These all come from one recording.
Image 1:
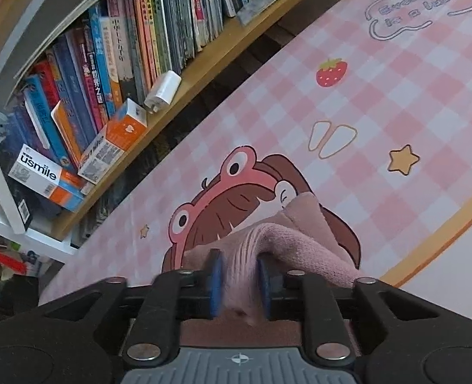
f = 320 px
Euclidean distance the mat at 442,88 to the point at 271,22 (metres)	0.260
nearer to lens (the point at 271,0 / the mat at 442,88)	mat at 442,88
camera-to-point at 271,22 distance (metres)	0.392
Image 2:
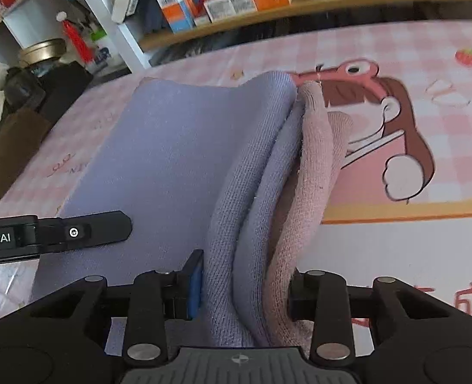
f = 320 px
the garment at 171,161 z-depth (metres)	0.189
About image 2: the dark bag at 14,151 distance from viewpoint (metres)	0.531
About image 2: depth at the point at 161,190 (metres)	0.178
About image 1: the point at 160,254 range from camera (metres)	0.373
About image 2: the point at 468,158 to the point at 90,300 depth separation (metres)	0.133
